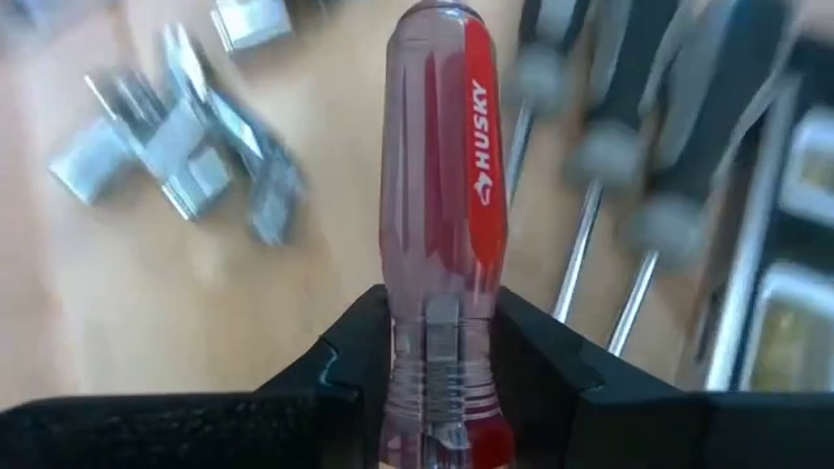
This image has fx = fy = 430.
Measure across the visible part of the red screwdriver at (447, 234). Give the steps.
Real span ≈ 2.6 cm
Edge pixels: (379, 234), (506, 234)
Span in pixels = 506 - 379 = 127 px
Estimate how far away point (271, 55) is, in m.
0.160
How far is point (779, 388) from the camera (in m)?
0.105
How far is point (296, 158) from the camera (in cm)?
14.6
